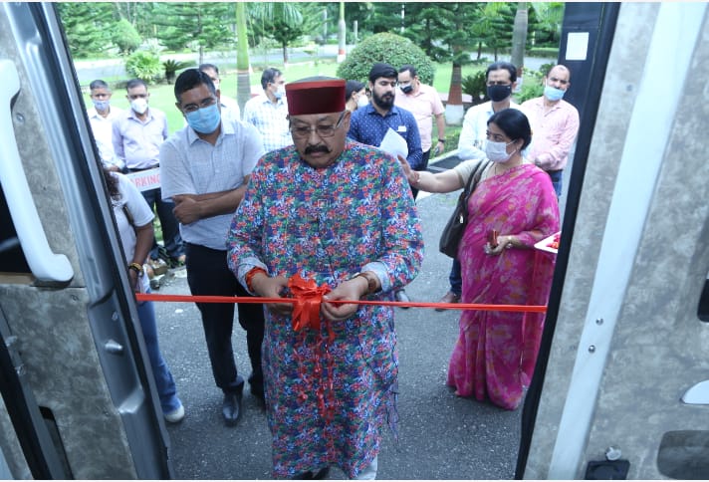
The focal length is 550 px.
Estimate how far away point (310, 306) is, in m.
1.708
